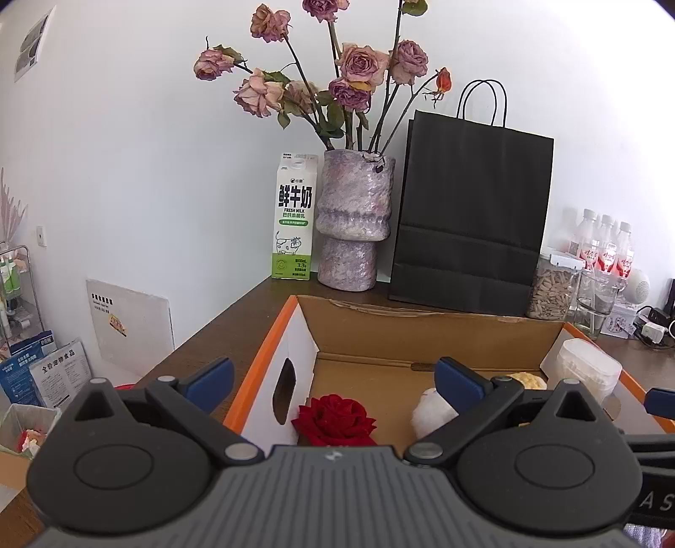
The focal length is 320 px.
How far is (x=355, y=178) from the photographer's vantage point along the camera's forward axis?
1.598 feet

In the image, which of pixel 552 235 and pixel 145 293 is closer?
pixel 552 235

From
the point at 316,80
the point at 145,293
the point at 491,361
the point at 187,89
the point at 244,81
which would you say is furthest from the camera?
the point at 145,293

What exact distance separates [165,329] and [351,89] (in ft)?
2.641

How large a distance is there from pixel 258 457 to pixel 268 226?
2.142 feet

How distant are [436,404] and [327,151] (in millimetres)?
441

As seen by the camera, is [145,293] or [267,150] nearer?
[267,150]

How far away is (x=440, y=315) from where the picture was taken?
0.314 m

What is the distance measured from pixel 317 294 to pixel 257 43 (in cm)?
58.5

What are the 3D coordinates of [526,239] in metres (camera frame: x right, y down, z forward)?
(0.323, -0.072, 0.459)

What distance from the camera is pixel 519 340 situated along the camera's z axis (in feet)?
1.027

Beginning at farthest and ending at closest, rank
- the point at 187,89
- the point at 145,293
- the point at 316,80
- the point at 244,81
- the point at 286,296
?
the point at 145,293
the point at 187,89
the point at 316,80
the point at 286,296
the point at 244,81

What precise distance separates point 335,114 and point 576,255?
54.1 cm

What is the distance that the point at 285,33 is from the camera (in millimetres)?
385

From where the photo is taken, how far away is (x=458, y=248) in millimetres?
497

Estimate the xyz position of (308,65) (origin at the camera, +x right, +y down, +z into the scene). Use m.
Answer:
(-0.057, -0.458, 0.552)

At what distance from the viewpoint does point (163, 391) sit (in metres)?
0.082

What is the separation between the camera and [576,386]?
75mm

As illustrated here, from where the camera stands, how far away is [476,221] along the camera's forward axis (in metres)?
0.480

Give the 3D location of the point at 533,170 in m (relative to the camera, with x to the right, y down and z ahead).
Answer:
(0.331, -0.186, 0.425)

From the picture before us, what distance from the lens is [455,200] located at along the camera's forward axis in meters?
0.480

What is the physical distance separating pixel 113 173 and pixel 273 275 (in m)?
0.642

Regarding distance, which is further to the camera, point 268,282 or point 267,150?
point 267,150
